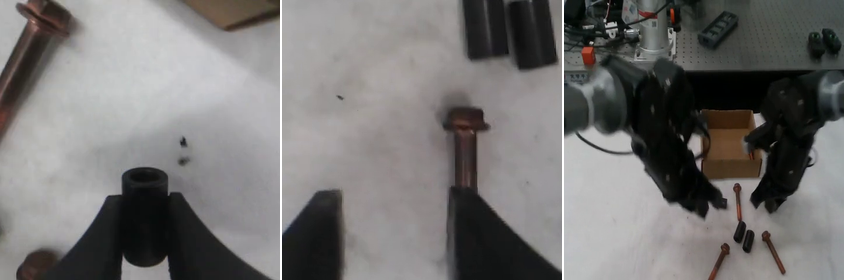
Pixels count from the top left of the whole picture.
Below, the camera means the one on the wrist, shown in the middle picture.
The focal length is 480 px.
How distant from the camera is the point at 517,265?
0.276 feet

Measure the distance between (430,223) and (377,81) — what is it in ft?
0.222

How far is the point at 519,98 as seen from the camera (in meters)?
0.229

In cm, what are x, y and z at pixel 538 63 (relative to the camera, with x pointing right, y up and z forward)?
(5.2, 3.4, 21.4)

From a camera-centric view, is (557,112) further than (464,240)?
Yes

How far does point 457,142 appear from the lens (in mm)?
212

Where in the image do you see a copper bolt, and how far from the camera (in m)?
(466, 144), 0.211 m

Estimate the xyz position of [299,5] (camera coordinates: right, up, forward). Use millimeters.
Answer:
(-50, 55, 190)

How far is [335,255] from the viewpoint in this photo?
10.6cm

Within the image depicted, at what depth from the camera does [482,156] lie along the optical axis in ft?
0.738

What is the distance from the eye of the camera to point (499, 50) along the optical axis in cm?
20.7

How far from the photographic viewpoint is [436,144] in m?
0.216

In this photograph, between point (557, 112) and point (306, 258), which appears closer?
point (306, 258)

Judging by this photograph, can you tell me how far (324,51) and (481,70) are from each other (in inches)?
2.88

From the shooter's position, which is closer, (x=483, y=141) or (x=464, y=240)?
(x=464, y=240)

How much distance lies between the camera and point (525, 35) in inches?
8.33

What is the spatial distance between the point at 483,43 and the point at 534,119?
0.050 metres
